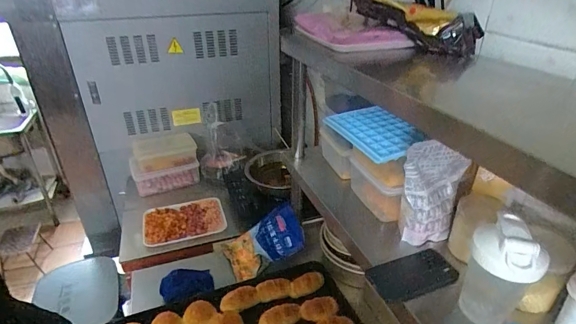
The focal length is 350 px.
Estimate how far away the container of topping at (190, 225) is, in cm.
121.5
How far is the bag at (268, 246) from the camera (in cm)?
106.3
